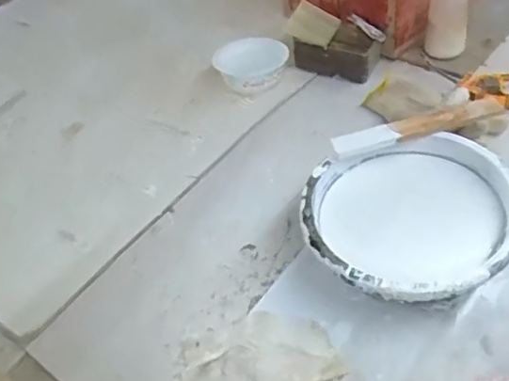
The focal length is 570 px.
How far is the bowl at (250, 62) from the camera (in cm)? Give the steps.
Endpoints: (211, 60), (288, 60)
True span ≈ 11.8 cm
Span in pixels = 288 − 211 = 77 px
Distance from the camera = focal length × true span ÷ span in pixels = 570 × 11.8 ÷ 77 = 87.4 cm
